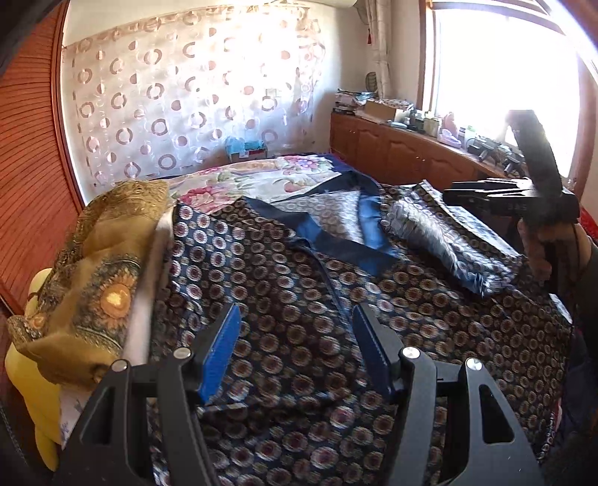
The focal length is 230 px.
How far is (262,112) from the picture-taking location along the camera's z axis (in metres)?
1.73

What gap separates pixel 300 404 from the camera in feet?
0.44

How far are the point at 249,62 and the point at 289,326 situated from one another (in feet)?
6.65

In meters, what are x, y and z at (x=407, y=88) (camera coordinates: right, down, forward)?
(0.973, -1.407, 1.479)

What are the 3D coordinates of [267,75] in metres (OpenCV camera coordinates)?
(-0.248, -1.453, 1.515)

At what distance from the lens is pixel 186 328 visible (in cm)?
16.4

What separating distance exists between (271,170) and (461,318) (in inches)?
46.58

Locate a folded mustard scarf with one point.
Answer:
[97,269]

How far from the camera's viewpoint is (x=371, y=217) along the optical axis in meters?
0.33

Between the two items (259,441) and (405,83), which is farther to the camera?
(405,83)

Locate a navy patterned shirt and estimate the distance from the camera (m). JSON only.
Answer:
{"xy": [299, 299], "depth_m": 0.207}

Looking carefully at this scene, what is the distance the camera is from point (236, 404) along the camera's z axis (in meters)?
0.13

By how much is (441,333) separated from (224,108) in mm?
2015

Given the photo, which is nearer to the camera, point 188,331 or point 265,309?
point 188,331

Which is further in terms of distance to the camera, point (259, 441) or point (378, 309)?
point (378, 309)

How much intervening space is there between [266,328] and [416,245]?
0.690ft

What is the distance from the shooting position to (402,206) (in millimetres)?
295

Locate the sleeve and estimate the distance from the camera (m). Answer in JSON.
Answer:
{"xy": [448, 246], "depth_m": 0.241}

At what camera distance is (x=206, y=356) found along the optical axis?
0.231 feet

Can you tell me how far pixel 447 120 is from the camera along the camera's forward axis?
1.16 metres
